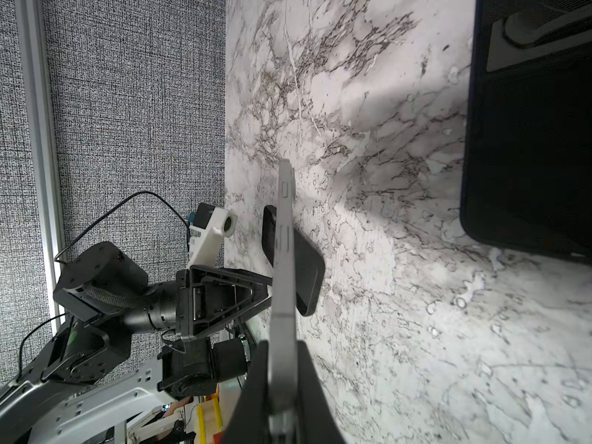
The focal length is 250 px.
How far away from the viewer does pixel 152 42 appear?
0.58 metres

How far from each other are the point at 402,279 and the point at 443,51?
0.13 m

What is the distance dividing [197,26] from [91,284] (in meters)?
0.65

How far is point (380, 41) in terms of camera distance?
0.599 feet

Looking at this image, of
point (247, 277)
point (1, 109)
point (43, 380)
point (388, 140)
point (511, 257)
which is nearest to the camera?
point (511, 257)

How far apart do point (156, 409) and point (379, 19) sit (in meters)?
0.57

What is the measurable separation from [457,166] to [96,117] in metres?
0.72

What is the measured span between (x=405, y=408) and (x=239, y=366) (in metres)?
0.36

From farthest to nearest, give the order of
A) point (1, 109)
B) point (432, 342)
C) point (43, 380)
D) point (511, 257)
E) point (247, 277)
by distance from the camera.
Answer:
point (1, 109) > point (43, 380) > point (247, 277) > point (432, 342) > point (511, 257)

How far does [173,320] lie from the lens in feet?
0.95

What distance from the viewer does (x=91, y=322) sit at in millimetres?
270

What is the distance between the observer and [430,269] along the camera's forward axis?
0.16 metres

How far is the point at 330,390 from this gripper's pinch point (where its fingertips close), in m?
0.20

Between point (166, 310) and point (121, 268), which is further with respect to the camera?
point (166, 310)

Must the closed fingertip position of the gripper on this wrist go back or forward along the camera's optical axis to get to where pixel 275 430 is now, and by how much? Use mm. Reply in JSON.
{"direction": "back", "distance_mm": 32}

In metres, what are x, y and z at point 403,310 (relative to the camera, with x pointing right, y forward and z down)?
(0.074, 0.177, 0.057)

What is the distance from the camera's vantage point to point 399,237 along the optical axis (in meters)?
0.18

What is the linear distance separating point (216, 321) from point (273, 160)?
0.22 m

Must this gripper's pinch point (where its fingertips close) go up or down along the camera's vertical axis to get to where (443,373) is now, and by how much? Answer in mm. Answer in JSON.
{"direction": "down", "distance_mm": 37}

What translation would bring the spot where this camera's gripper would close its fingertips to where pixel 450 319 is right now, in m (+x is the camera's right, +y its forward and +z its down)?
(0.094, 0.054, 0.005)

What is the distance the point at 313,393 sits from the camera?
0.07 m

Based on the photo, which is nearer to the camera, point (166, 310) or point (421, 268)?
point (421, 268)

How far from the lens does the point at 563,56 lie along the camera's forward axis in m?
0.10

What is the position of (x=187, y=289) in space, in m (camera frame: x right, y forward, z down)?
(-0.113, 0.256, 0.065)

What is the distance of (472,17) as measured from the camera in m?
0.13

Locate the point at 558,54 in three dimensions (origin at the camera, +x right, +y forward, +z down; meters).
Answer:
(0.101, 0.098, -0.060)

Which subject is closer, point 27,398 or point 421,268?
point 421,268
